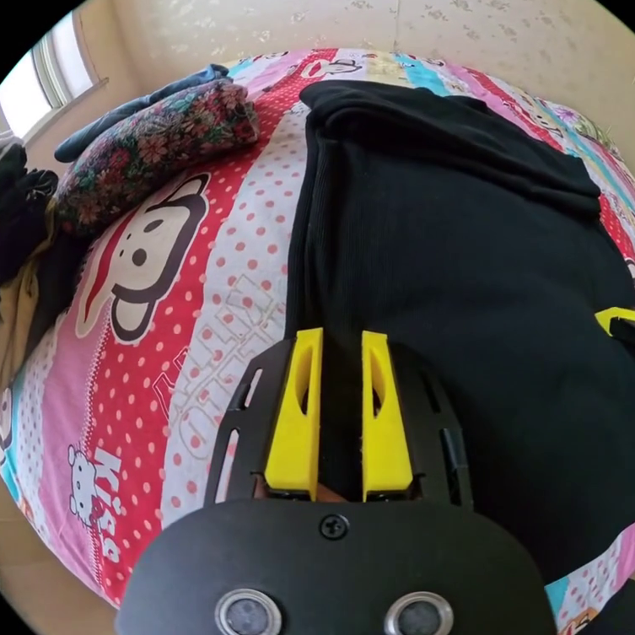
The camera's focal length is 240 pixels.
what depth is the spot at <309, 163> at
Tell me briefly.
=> Maybe 20.3 centimeters.
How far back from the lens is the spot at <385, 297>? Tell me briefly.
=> 16.2 centimeters from the camera.
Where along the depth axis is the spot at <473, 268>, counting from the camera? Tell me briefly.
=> 16.5 centimeters.
